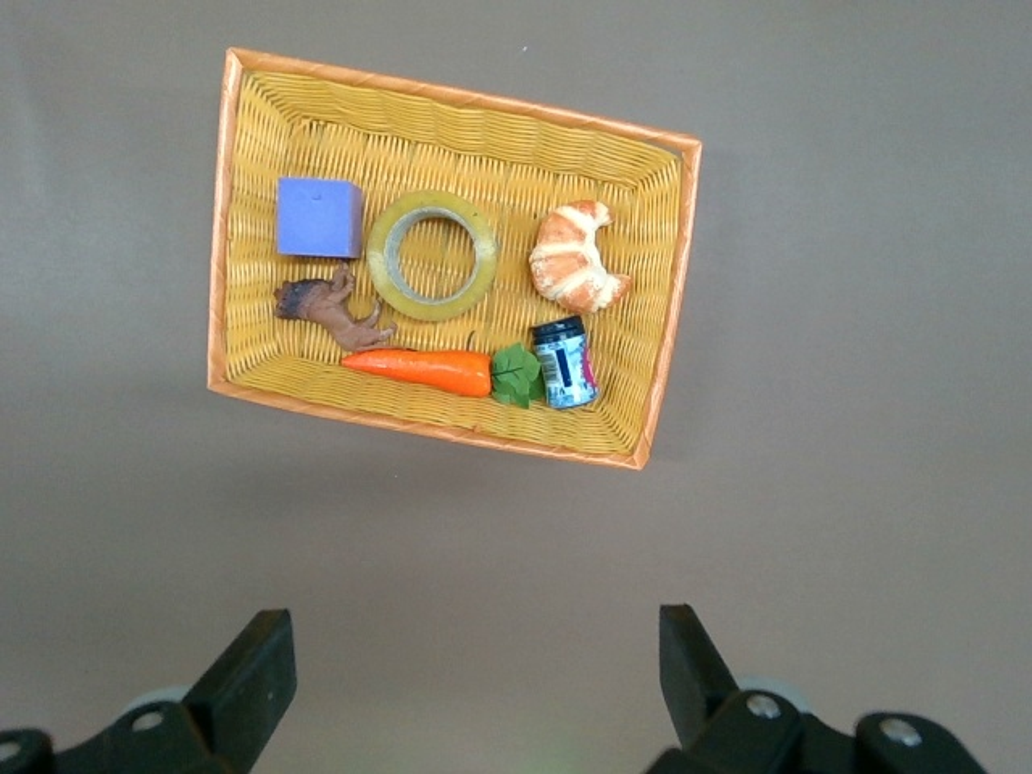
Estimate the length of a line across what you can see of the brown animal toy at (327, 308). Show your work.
Real span: about 8.1 cm
Endpoints: (303, 280), (363, 349)
Span in the image = sqrt((363 - 303)^2 + (349 - 280)^2) = 91 px
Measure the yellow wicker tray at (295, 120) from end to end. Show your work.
Real span: about 39.9 cm
Endpoints: (214, 220), (681, 306)
Span in the image = sqrt((681 - 214)^2 + (306 - 220)^2) = 475 px
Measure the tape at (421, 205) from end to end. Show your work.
Real span: about 11.5 cm
Endpoints: (402, 196), (460, 313)
Span in the image = sqrt((460 - 402)^2 + (313 - 196)^2) = 131 px
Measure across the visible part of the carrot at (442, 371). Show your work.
Real span: about 12.9 cm
Endpoints: (355, 370), (490, 373)
Span in the image = sqrt((490 - 355)^2 + (373 - 370)^2) = 135 px
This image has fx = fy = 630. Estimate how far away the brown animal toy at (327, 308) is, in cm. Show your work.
Depth = focal length * real span / span in the image = 630 * 8.1 / 91 = 56.1 cm
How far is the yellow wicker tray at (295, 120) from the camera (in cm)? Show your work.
Depth = focal length * real span / span in the image = 630 * 39.9 / 475 = 52.9 cm
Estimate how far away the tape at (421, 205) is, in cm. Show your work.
Depth = focal length * real span / span in the image = 630 * 11.5 / 131 = 55.3 cm
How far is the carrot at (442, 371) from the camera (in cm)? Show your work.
Depth = focal length * real span / span in the image = 630 * 12.9 / 135 = 60.2 cm
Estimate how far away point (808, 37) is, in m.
0.56
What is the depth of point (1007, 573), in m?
0.64
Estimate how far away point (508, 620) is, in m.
0.64
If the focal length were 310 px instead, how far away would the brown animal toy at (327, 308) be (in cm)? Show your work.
Depth = focal length * real span / span in the image = 310 * 8.1 / 91 = 27.6 cm
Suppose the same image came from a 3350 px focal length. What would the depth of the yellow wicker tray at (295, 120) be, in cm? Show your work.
Depth = focal length * real span / span in the image = 3350 * 39.9 / 475 = 281.4 cm
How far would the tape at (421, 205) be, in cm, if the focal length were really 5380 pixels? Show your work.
Depth = focal length * real span / span in the image = 5380 * 11.5 / 131 = 472.3 cm
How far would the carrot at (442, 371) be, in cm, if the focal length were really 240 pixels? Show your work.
Depth = focal length * real span / span in the image = 240 * 12.9 / 135 = 22.9 cm
